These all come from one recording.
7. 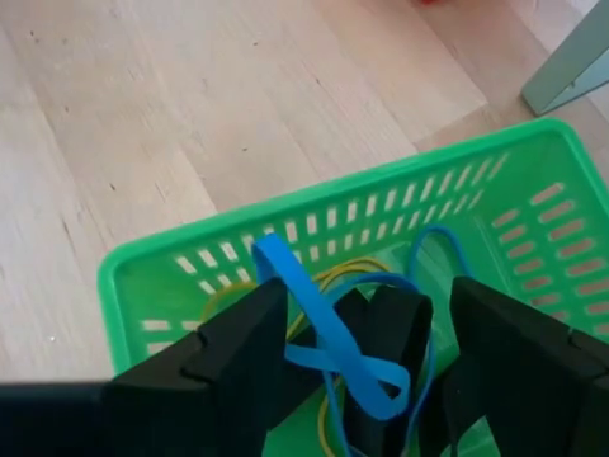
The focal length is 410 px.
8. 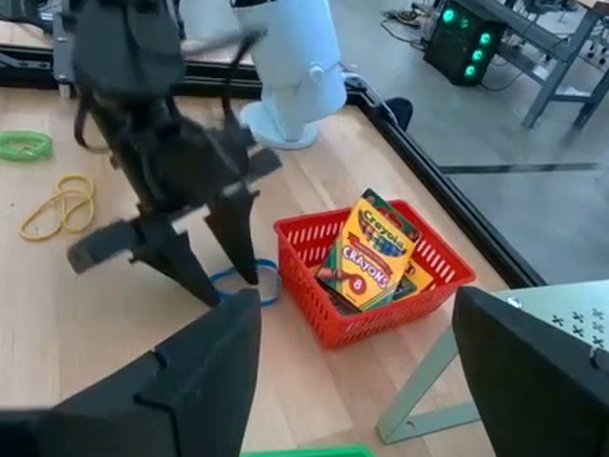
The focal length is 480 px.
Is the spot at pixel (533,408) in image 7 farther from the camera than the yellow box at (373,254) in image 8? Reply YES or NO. NO
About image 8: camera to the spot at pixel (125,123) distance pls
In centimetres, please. 33.6 centimetres
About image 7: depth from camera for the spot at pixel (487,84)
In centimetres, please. 20.3 centimetres
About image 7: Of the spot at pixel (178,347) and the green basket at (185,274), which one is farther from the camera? the green basket at (185,274)
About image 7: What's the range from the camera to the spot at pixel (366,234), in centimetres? 16.0 centimetres
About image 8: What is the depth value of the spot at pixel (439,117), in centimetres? 291.5 centimetres
